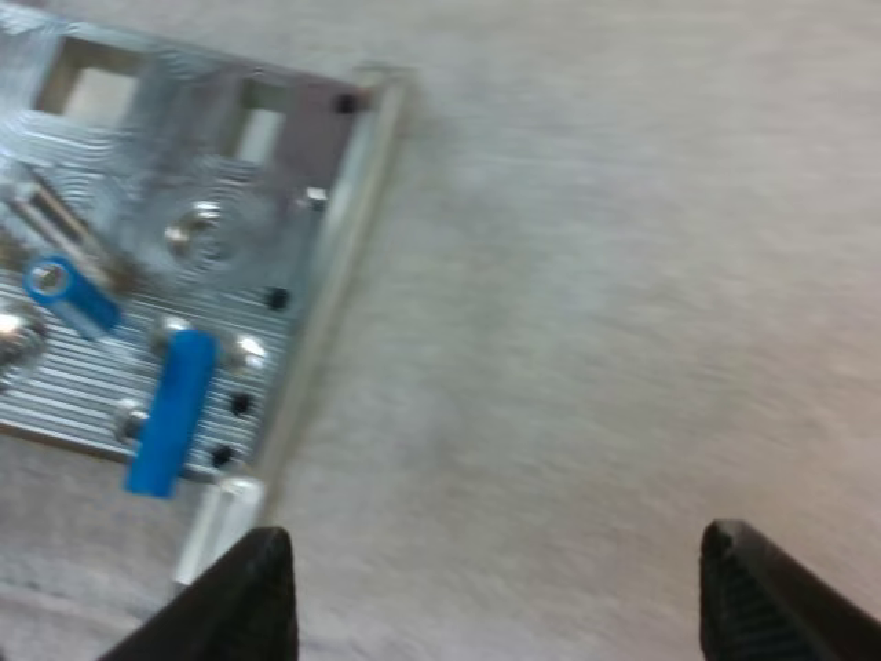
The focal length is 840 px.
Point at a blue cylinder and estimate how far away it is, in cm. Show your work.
Pixel: (57, 285)
Opposite edges: (55, 313), (87, 278)
Span in pixels = sqrt((87 - 55)^2 + (313 - 278)^2) = 47 px
Physical span: about 1.7 cm
Depth = focal length * physical span / span in pixels = 840 * 1.7 / 47 = 30.4 cm
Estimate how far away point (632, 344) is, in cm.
40.7
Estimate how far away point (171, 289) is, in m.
0.35
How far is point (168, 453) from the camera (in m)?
0.32
